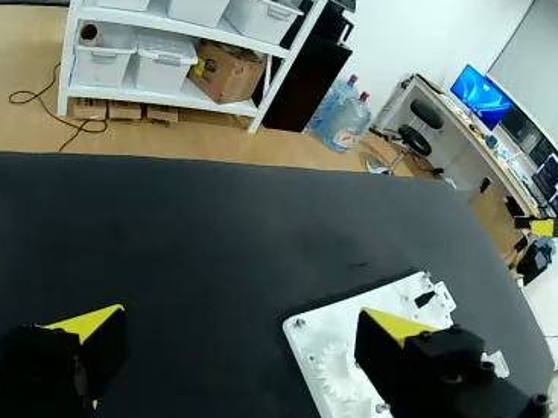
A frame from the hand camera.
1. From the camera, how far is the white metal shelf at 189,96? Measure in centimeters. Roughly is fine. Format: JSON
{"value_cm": 163}
